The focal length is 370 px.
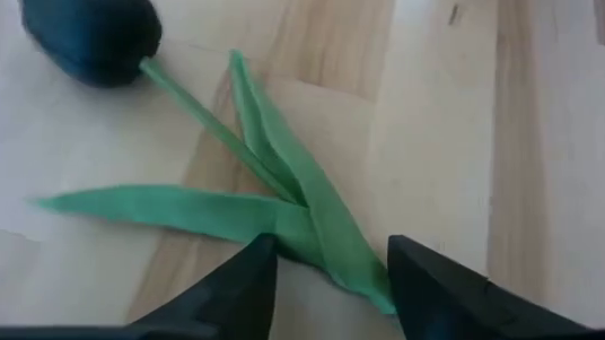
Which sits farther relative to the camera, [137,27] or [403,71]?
[403,71]

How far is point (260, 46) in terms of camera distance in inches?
4.89

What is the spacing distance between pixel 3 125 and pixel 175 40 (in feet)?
0.187

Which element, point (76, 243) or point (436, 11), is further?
point (436, 11)

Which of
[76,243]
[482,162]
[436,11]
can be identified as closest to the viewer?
[76,243]

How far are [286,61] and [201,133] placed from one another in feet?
0.125

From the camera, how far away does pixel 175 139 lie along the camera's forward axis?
0.107 meters

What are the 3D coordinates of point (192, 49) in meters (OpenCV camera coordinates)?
(-0.036, -0.039, 0.121)

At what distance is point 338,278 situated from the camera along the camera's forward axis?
0.308 ft

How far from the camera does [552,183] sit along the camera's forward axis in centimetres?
11.3

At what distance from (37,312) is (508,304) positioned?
106 mm

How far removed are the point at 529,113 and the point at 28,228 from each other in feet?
0.510

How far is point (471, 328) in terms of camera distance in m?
0.062

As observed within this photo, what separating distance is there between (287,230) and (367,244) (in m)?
0.022

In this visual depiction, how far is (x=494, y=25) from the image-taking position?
0.451 ft

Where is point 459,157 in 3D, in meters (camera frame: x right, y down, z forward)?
(0.049, -0.004, 0.114)

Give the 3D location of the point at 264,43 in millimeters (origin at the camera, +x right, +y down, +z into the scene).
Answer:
(-13, -43, 125)

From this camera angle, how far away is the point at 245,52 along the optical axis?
12.3 cm

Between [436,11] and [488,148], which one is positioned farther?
[436,11]

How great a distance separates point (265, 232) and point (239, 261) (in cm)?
1.6

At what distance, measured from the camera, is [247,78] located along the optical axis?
4.57 inches

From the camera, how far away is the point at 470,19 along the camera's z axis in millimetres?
137

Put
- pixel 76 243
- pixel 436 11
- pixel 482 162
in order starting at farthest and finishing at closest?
pixel 436 11, pixel 482 162, pixel 76 243
